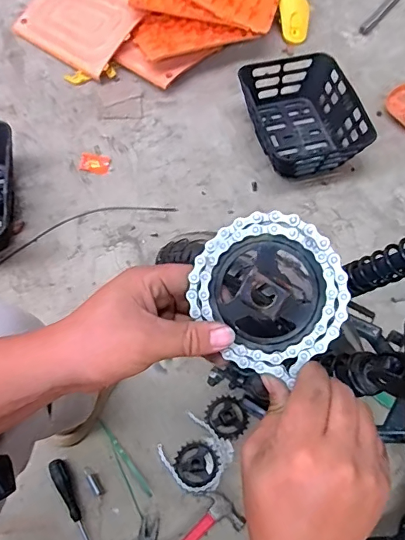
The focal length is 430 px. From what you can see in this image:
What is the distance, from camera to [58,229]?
3.249 ft

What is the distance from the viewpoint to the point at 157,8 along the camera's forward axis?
1.222m

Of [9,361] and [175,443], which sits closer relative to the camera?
[9,361]

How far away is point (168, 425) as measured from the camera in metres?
0.814

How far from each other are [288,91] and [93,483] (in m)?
1.039

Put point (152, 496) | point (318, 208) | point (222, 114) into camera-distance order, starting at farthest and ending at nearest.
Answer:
point (222, 114)
point (318, 208)
point (152, 496)

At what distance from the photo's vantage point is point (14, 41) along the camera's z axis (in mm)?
1256

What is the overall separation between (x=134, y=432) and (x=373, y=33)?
1.275 m

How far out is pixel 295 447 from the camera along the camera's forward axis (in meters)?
0.240

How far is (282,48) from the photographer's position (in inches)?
49.72

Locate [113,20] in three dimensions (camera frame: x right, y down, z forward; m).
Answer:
(-0.231, -0.649, 1.211)

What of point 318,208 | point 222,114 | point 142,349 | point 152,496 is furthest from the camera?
point 222,114

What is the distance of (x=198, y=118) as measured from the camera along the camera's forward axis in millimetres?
1147

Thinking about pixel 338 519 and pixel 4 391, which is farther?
pixel 4 391

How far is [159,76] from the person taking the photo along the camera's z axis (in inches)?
46.07

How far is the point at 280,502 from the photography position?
24.0 cm

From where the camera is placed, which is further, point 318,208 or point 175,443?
point 318,208

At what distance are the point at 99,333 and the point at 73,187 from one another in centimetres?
83.1

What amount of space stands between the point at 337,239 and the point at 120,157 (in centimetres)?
55.2

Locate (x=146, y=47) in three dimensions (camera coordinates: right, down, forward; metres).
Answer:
(-0.145, -0.582, 1.207)

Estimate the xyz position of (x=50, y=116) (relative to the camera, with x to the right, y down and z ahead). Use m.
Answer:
(-0.377, -0.378, 1.133)

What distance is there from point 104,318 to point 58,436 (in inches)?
23.62

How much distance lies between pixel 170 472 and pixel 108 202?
1.989ft
